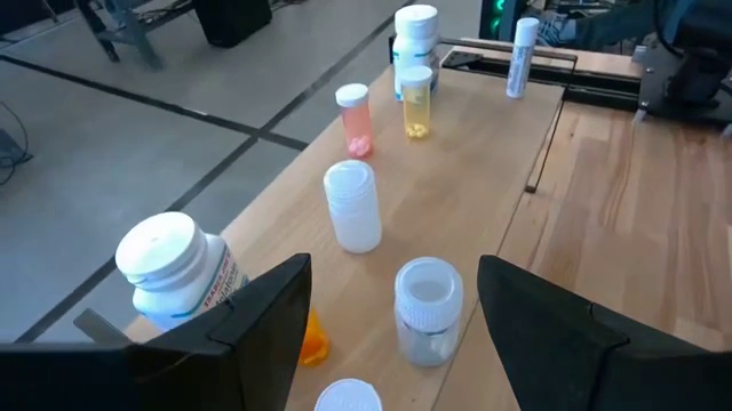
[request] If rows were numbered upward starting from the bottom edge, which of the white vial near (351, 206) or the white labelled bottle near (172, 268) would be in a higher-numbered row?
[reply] the white vial
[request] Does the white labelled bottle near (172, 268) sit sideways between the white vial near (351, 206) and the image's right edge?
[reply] no
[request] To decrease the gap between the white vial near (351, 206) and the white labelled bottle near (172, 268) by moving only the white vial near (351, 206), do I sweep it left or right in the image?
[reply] left
